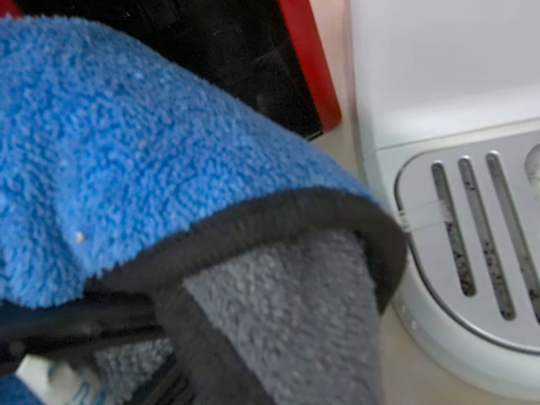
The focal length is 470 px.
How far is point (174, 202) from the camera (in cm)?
8.3
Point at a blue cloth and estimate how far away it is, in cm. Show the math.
Position in the image: (57, 148)
Edges: (95, 24), (98, 274)
Apparent span = √((98 − 95)² + (274 − 24)²) = 250 px
Real span ≈ 5.0 cm
Depth = focal length × real span / apparent span = 470 × 5.0 / 250 = 9.4 cm
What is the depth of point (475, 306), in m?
0.144
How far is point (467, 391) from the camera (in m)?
0.156
